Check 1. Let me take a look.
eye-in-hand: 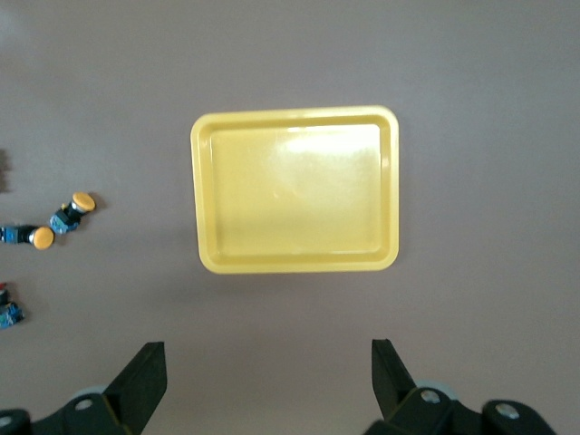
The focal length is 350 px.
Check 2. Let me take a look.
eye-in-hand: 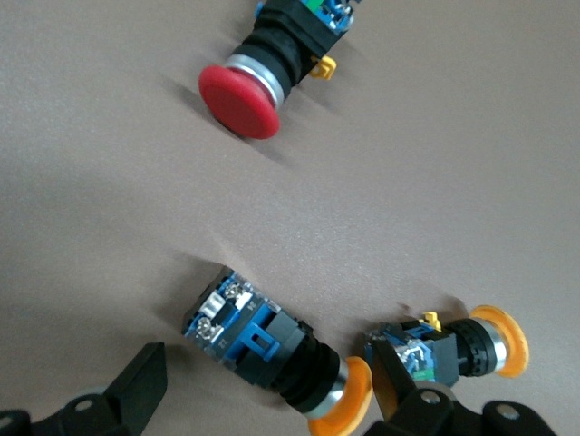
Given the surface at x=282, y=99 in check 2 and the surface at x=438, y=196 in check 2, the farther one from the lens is the surface at x=438, y=196 in check 2.
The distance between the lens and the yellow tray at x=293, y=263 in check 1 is 586 millimetres.
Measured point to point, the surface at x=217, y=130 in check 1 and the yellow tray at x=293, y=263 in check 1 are 254 millimetres apart.
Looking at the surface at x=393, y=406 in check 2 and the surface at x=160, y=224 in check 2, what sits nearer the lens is the surface at x=393, y=406 in check 2.
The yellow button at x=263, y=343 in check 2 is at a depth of 132 millimetres.
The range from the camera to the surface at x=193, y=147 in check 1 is 569 millimetres.
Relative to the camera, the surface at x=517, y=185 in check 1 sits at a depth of 570 millimetres.
